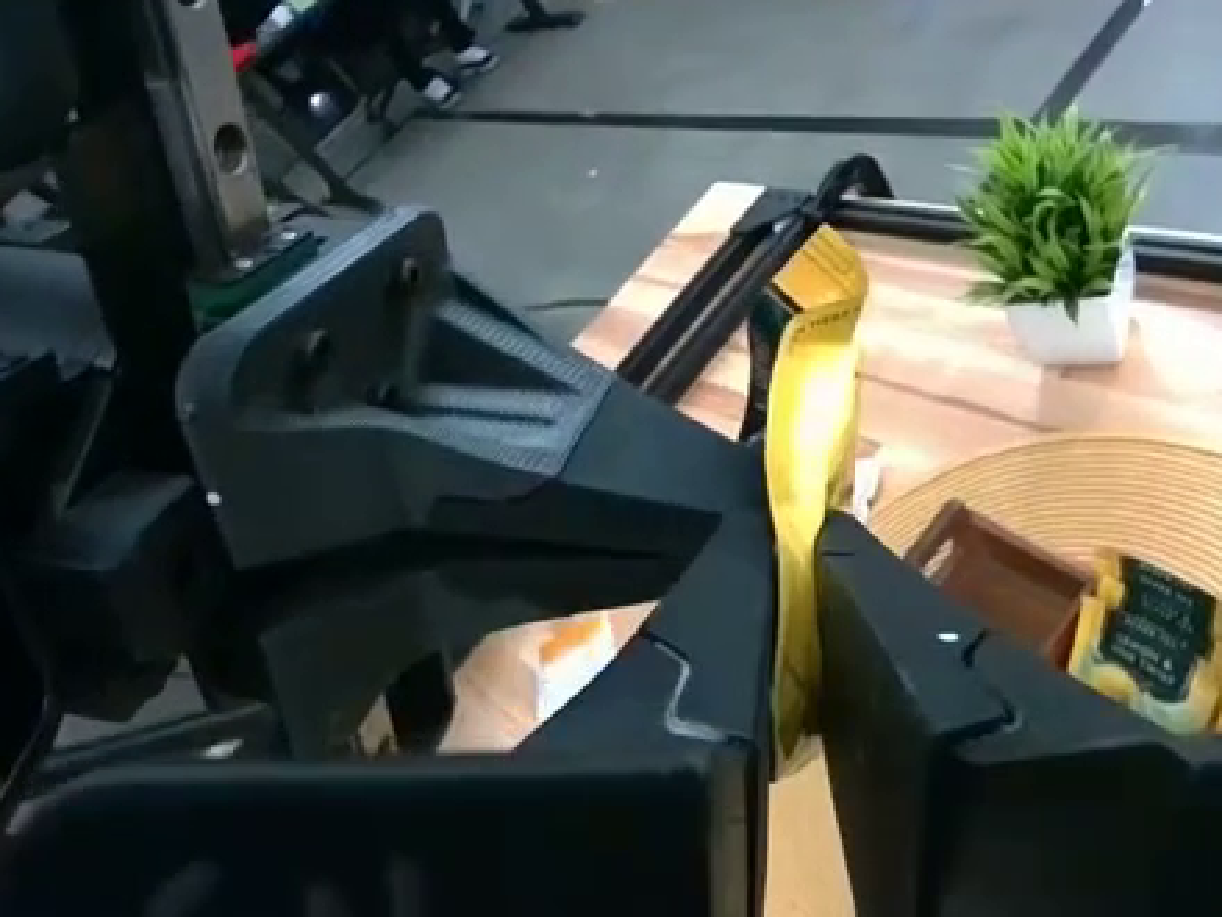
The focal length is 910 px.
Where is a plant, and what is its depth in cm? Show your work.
Position in the image: (1051, 204)
Endpoints: (1014, 301), (1079, 118)
Size in pixels = sqrt((1079 - 1014)^2 + (301 - 118)^2) = 194 px
True size ≈ 10.9 cm
Distance = focal length * true size / size in pixels = 910 * 10.9 / 194 = 51.1 cm
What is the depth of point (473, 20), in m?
5.028
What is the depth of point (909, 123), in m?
2.439
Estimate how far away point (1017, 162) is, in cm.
50.8
